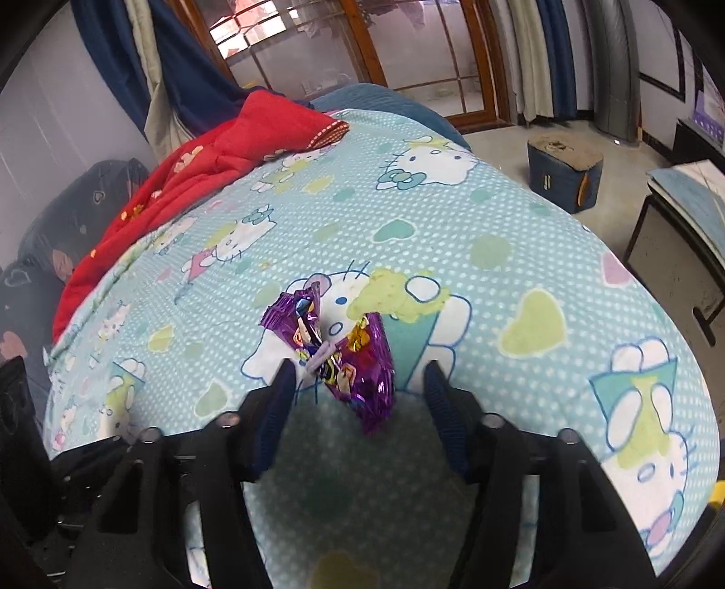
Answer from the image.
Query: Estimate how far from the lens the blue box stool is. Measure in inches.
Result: around 29.1 inches
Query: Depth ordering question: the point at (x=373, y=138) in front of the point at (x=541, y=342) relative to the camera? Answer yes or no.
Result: no
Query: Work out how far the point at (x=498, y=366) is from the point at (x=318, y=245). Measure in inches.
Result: around 6.0 inches
